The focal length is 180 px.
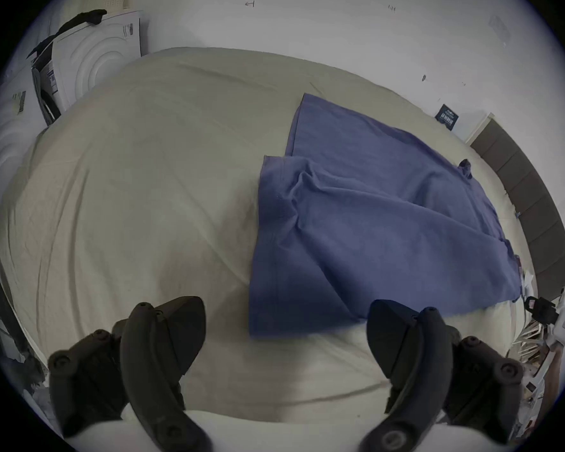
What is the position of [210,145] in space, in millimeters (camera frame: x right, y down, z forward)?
(-76, -84, 170)

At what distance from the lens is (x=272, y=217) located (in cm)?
14.2

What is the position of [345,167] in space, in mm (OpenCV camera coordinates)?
(71, -67, 190)

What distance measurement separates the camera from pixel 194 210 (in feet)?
0.44

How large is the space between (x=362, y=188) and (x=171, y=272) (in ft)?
0.60

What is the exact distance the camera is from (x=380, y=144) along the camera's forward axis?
0.804ft

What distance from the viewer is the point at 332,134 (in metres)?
0.22

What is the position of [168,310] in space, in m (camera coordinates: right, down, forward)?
(-0.053, 0.039, 0.067)

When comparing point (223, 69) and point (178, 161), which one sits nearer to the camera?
point (178, 161)

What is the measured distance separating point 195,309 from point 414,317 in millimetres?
112

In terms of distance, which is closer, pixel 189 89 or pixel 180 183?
pixel 180 183

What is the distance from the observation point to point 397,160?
23.1cm

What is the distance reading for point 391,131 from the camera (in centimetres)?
27.8

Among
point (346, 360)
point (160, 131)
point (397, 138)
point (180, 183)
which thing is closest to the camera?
point (346, 360)

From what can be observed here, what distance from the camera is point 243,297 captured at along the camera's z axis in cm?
11.3

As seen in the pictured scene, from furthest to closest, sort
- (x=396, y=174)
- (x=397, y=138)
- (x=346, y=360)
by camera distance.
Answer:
(x=397, y=138) → (x=396, y=174) → (x=346, y=360)

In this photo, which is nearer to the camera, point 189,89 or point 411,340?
point 411,340

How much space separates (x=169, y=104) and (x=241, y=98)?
0.12 meters

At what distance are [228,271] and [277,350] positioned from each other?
6.3cm

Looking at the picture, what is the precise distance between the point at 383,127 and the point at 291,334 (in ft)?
1.20

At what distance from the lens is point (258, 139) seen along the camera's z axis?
186 mm

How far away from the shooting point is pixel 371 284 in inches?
4.95

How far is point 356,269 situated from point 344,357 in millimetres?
68
